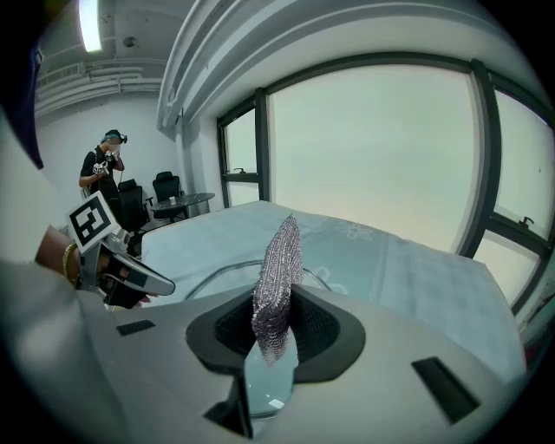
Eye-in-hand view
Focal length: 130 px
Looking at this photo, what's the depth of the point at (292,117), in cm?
94.3 cm

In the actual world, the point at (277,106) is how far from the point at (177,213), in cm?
228.2 cm

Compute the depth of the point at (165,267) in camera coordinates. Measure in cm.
29.8 cm

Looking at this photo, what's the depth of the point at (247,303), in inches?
2.9 in

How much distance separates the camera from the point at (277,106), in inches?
39.1 in

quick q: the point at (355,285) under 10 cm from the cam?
nope

